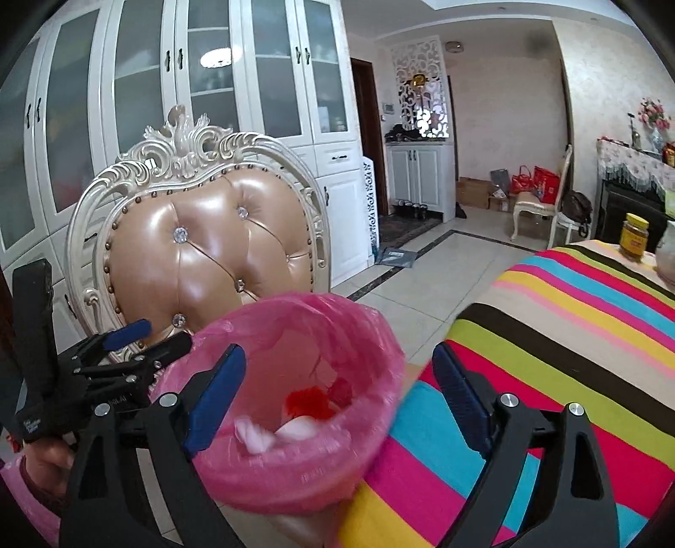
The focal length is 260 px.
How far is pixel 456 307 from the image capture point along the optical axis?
5.067 feet

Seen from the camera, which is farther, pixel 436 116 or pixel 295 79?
pixel 436 116

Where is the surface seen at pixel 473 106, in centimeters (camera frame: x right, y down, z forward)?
(198.1, -255.0, 284.1)

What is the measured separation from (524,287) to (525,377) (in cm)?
18.9

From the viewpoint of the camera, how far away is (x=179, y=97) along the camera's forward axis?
0.829m

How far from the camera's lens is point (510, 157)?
2809mm

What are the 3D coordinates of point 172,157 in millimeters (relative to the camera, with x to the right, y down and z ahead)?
(-294, -212, 353)

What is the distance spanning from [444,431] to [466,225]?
3.098m

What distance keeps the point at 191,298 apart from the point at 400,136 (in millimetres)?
3321

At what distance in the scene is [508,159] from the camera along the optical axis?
2.855 metres

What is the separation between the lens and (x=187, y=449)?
0.187ft

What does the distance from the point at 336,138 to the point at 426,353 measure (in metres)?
1.424

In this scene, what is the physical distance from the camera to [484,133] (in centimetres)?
294.1

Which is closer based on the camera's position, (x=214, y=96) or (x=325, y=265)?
(x=325, y=265)

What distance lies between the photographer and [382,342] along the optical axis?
0.685 ft

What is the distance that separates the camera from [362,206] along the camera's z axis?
1.897m

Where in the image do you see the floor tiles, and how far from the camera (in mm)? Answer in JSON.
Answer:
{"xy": [443, 261], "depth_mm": 2095}

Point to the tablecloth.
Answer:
[570, 320]
